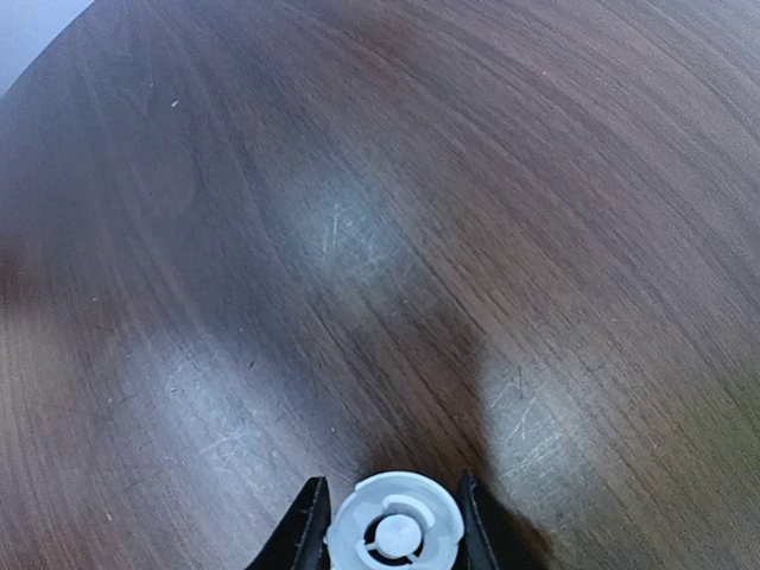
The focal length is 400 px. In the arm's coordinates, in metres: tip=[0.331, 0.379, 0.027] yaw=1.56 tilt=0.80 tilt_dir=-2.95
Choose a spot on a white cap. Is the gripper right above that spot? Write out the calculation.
White cap: pixel (399, 515)
Where the gripper would land: (392, 498)
Error right in the image ≈ 0.004 m
Error up in the image ≈ -0.002 m
Image right, in the arm's axes = (cos(yaw), sin(yaw)) = (cos(1.56), sin(1.56)) = (0.011, 1.000)
Image up, in the arm's axes = (-sin(yaw), cos(yaw)) = (-1.000, 0.011)
Move = error right × image right + error up × image up = 0.004 × (0.011, 1.000) + (-0.002) × (-1.000, 0.011) = (0.002, 0.004) m
Goal = tip + move = (0.331, 0.379) + (0.002, 0.004) = (0.333, 0.383) m
Length of the move = √(0.002² + 0.004²) = 0.004 m
Lined up (within 0.02 m)? 0.004 < 0.02, so yes
